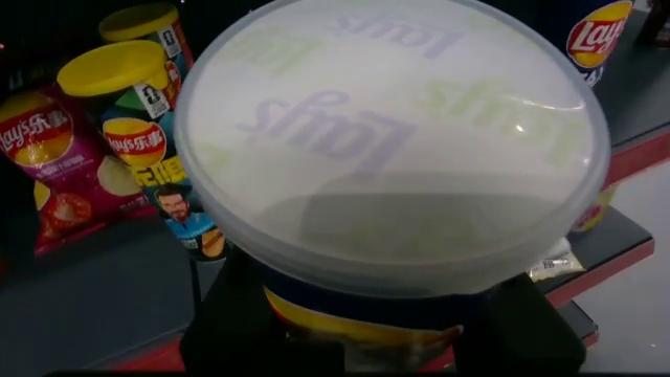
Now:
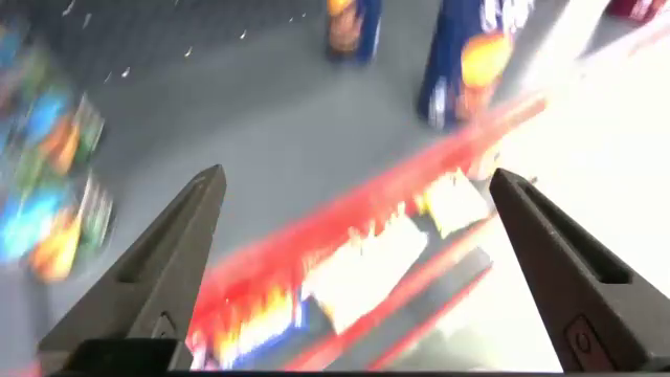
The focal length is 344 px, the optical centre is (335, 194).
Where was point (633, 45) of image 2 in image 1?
out of view
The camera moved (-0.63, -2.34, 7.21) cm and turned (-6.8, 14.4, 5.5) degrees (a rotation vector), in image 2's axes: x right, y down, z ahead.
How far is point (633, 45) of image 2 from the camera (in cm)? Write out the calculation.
Same point in image 1: out of view, so can't triangulate
Depth: about 48.9 cm
